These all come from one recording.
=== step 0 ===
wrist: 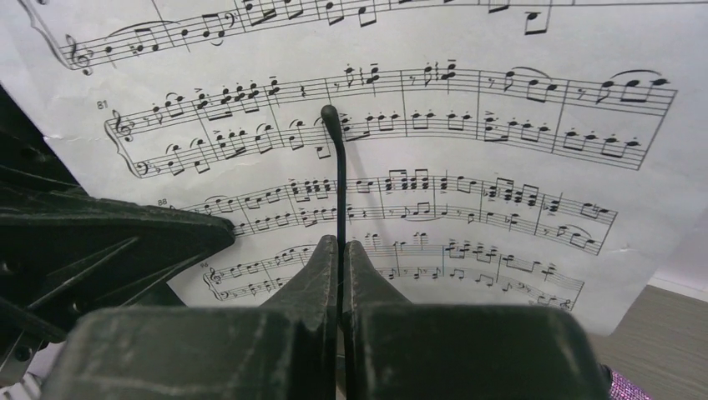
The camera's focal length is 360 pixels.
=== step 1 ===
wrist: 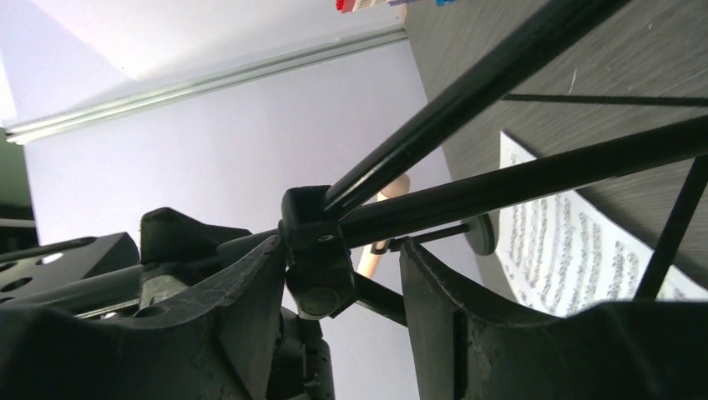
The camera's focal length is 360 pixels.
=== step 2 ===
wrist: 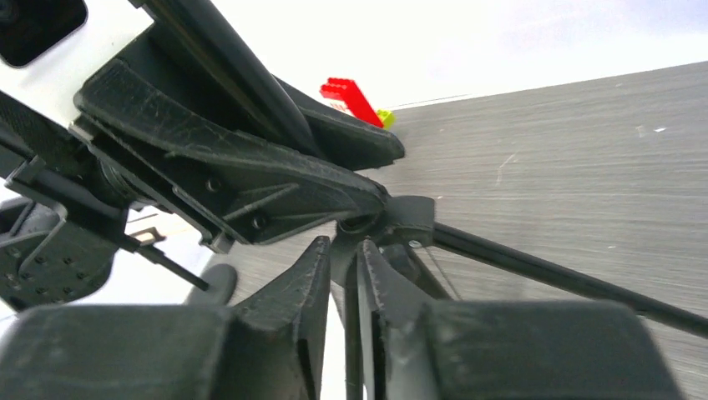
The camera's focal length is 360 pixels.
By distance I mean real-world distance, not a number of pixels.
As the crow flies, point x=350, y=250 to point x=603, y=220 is 32.8 centimetres.
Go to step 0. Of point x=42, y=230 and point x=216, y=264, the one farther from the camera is point x=216, y=264.
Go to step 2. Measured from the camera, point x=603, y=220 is 37.5 centimetres away.
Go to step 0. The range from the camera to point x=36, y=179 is 13.7 centimetres.
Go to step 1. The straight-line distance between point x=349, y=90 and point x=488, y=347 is 81.1 centimetres.
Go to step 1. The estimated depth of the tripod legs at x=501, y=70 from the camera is 10.1 centimetres.
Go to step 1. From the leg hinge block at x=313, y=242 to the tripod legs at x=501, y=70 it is 8.5 centimetres.
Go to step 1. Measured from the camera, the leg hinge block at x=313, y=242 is 13.7 centimetres away.
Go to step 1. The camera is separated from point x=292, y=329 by 29.4 centimetres.
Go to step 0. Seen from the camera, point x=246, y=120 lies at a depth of 14.2 centimetres.
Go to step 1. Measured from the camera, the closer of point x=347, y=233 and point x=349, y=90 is point x=347, y=233.
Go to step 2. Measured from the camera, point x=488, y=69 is 58.8 centimetres away.
